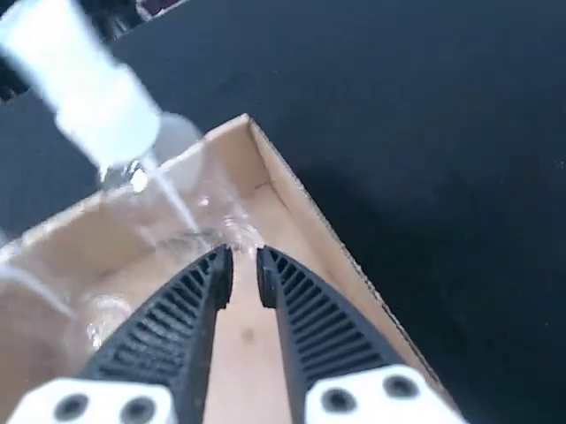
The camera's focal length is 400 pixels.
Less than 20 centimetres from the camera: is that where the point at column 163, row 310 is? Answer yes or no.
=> Yes.
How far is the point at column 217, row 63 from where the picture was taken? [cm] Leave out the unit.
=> 27.8
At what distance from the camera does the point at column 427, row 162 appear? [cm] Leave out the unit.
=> 20.6
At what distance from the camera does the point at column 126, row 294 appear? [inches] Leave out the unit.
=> 8.3
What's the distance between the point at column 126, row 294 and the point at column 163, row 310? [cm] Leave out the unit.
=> 12.0
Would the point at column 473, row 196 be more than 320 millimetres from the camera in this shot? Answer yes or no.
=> No.
